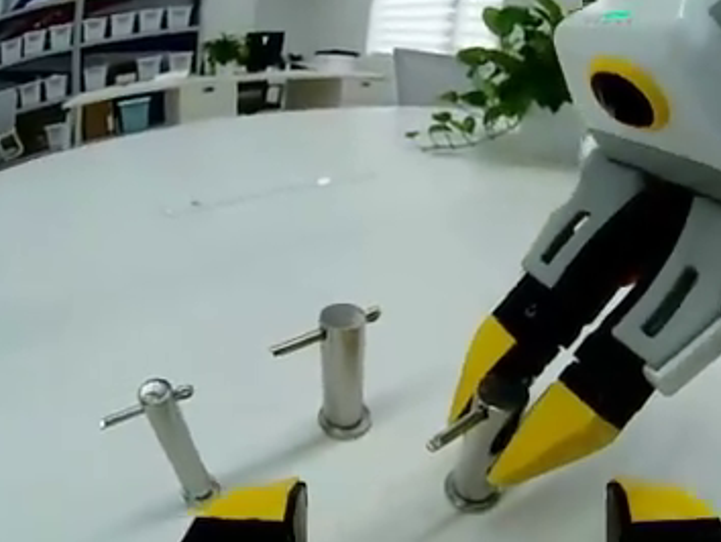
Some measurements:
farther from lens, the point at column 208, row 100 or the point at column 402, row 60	point at column 208, row 100
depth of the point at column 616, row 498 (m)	0.08
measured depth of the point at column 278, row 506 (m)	0.09
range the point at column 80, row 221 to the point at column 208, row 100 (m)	2.43
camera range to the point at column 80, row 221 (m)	0.44
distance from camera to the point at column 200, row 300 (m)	0.30
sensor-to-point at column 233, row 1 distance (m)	4.39
